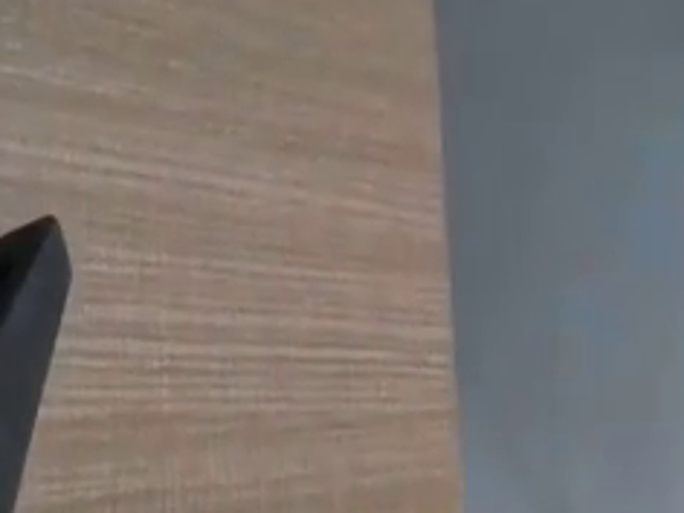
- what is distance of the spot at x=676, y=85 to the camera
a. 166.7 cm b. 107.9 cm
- a
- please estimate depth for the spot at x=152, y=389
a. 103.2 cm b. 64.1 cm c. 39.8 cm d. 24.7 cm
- d
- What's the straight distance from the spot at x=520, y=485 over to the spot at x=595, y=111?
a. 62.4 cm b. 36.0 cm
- a
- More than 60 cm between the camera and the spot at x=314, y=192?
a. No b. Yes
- a
